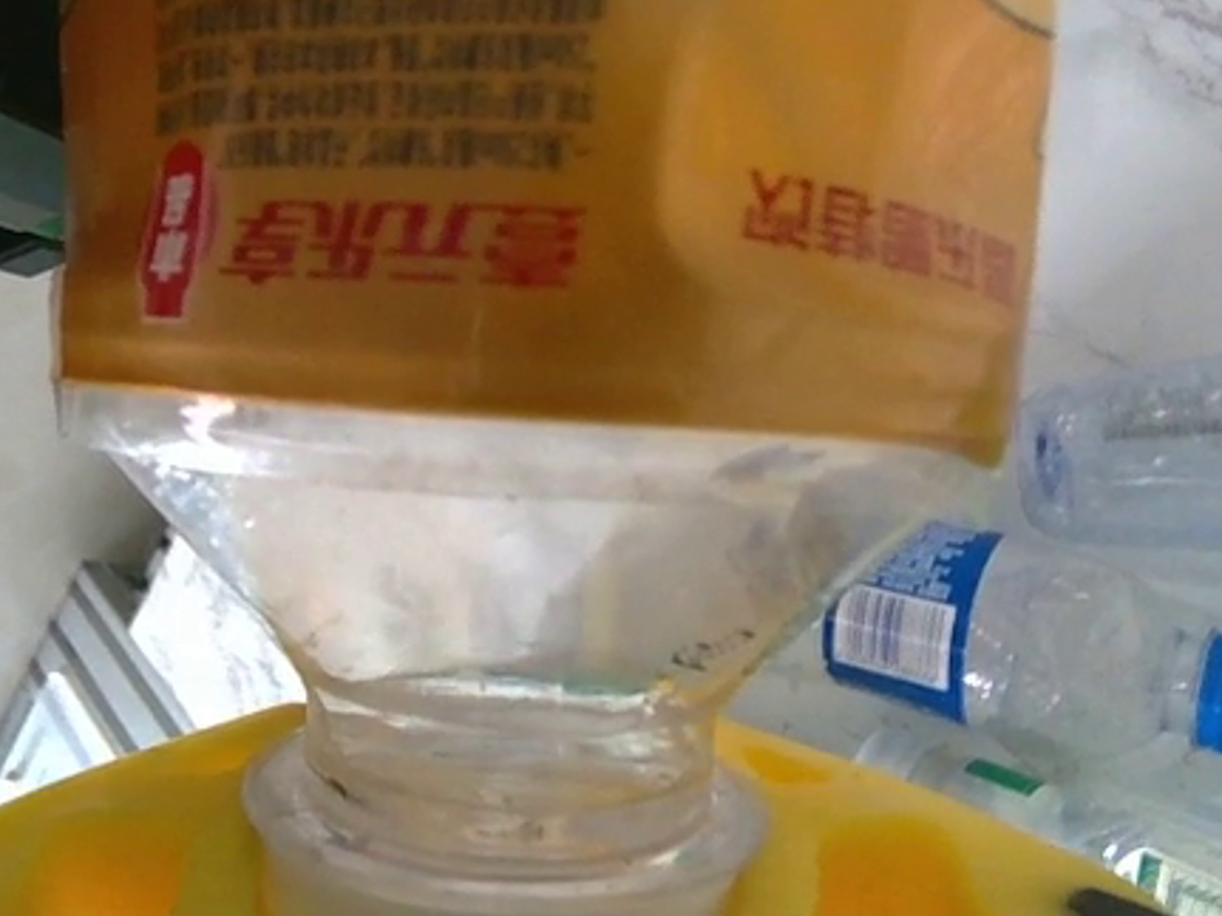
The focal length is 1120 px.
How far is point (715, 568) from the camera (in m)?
0.060
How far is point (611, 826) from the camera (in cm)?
6.4
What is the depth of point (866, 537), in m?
0.061
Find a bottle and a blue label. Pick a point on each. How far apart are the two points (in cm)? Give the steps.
Bottle: at (1053, 650), depth ≈ 29.9 cm
Blue label: at (897, 628), depth ≈ 31.7 cm
Difference in the image plane ≈ 3.6 cm
Depth difference = 31.7 - 29.9 = 1.8 cm
Straight-line distance = √(difference in the image plane² + depth difference²) = √(3.6² + 1.8²) = 4.0 cm
